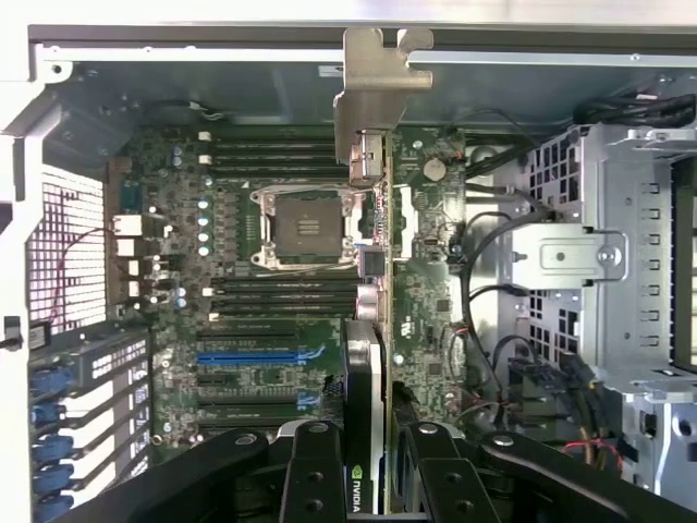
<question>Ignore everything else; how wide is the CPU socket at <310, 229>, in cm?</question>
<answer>8.6 cm</answer>
